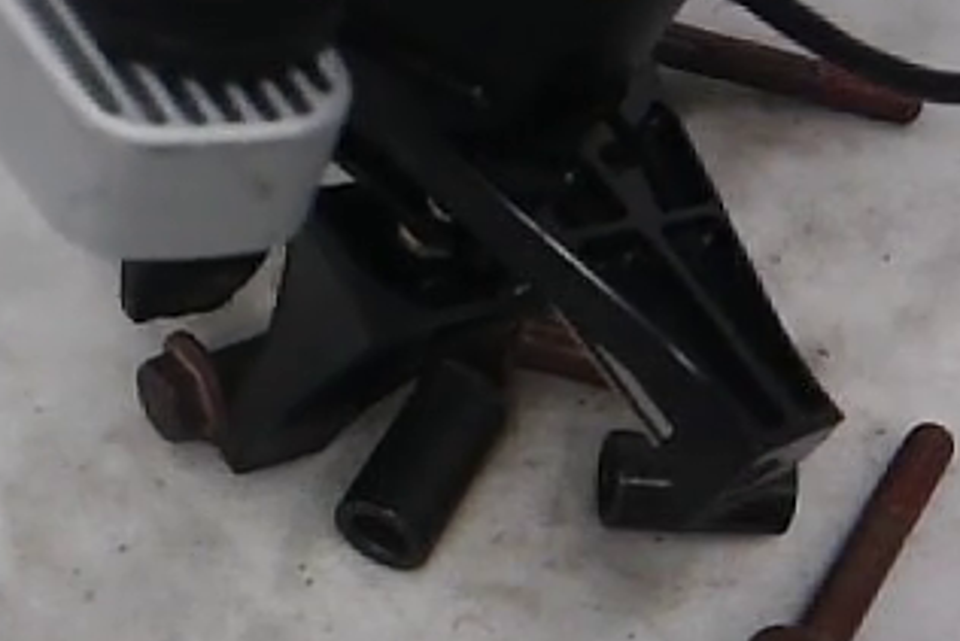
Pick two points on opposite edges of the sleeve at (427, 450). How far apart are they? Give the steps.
True span ≈ 1.7 cm
Opposite edges: (389, 427), (474, 479)
Span in the image = sqrt((474 - 389)^2 + (479 - 427)^2) = 100 px
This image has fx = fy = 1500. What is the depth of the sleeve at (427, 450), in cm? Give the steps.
Depth = focal length * true span / span in the image = 1500 * 1.7 / 100 = 25.5 cm
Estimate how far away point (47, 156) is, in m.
0.13
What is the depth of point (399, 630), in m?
0.25
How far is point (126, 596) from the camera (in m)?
0.25
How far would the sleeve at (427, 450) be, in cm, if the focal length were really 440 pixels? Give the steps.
Depth = focal length * true span / span in the image = 440 * 1.7 / 100 = 7.5 cm
